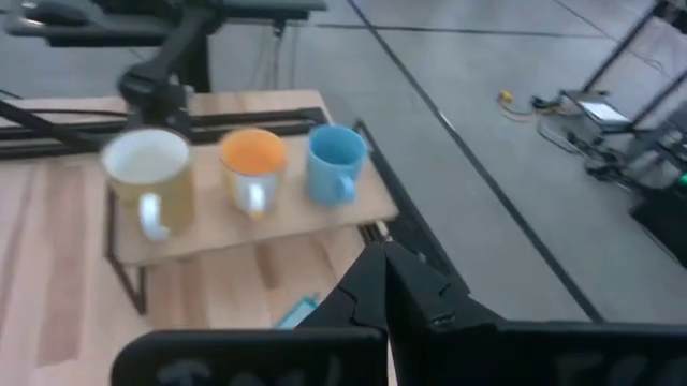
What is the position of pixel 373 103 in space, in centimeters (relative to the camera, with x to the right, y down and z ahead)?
(21.4, -68.0, 259.9)

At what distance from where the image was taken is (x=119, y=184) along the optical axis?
36.5 cm

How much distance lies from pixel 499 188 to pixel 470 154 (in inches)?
12.54

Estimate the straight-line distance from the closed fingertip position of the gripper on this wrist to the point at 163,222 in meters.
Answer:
0.390

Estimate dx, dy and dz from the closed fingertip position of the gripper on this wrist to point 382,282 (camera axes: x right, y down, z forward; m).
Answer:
(-0.002, 0.001, -0.032)

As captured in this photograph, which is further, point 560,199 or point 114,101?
point 560,199

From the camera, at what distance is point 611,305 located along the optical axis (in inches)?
72.13

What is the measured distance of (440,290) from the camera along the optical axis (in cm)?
7.2

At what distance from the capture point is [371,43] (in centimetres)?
322.4

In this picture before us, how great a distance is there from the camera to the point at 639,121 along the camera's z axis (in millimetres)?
2890

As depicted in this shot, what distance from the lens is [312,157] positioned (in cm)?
47.6

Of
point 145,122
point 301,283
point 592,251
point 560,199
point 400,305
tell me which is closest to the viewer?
point 400,305

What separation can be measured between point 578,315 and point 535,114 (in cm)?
187.4

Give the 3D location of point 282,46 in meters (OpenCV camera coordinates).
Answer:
(-0.506, -1.220, 2.863)

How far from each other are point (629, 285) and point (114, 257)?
2.469 metres

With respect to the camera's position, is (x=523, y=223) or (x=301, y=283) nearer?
(x=301, y=283)

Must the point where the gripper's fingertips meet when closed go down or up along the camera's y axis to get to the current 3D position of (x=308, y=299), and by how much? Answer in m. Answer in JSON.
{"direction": "down", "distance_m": 0.160}

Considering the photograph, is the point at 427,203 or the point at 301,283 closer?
the point at 301,283

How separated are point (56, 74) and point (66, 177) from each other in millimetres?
2167

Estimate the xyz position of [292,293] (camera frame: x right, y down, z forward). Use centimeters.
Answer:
(-8.9, 17.0, 60.1)

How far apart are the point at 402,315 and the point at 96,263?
645 millimetres

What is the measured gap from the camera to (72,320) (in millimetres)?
503

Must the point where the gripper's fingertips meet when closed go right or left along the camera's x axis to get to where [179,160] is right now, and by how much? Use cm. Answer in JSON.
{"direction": "left", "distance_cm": 19.9}

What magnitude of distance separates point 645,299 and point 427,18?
3271 mm

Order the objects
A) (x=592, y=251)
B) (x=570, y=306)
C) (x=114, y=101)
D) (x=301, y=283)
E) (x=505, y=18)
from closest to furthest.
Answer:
(x=301, y=283)
(x=114, y=101)
(x=570, y=306)
(x=592, y=251)
(x=505, y=18)

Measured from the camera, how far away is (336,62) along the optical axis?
9.408ft

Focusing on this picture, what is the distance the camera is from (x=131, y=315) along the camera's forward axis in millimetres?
524
